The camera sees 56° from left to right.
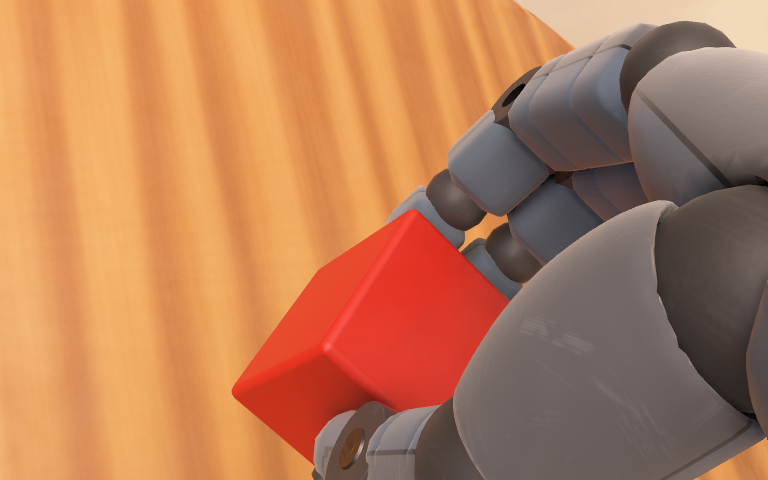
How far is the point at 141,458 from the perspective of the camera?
0.32 metres

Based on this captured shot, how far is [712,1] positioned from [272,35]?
0.75 meters

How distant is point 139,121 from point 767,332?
368 millimetres

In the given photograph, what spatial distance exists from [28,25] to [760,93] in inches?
14.78

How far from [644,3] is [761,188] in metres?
1.09

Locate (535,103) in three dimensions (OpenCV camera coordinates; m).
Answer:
(0.028, -0.025, 0.133)

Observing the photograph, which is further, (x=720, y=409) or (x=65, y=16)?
(x=65, y=16)

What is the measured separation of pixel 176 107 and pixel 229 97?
0.115ft

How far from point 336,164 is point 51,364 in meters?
0.20

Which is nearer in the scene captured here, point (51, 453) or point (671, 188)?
point (671, 188)

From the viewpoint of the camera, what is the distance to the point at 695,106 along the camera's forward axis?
0.282 ft

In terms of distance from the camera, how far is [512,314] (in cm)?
8.3

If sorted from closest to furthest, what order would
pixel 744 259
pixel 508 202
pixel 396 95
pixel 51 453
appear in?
1. pixel 744 259
2. pixel 508 202
3. pixel 51 453
4. pixel 396 95

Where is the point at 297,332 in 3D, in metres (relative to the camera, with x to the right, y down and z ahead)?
(-0.018, 0.019, 0.149)

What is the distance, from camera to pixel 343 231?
432 millimetres

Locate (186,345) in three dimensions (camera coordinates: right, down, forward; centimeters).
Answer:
(-9.7, 5.2, 35.1)

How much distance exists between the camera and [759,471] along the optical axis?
22.88 inches

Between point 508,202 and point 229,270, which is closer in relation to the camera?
point 508,202

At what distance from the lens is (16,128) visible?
1.128 feet

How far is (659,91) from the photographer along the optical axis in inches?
3.73

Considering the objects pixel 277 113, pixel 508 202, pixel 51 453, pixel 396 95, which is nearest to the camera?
pixel 508 202

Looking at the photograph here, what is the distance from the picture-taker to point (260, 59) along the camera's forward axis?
17.55 inches

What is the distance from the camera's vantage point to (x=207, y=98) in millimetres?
413
